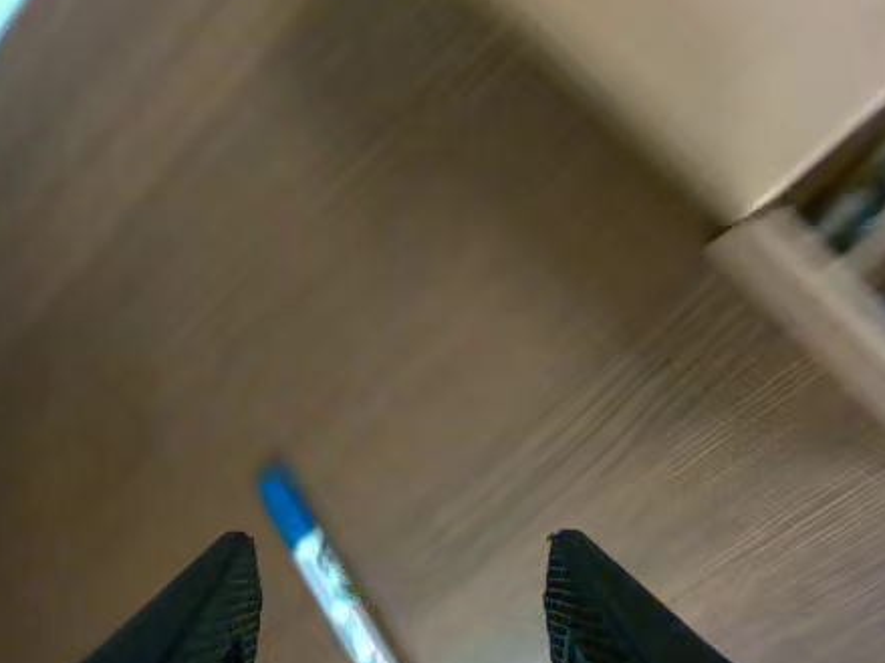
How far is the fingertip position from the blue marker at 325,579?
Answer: About 26.4 centimetres straight-line.
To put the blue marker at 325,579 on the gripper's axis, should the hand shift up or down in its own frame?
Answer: It's down in the gripper's frame.
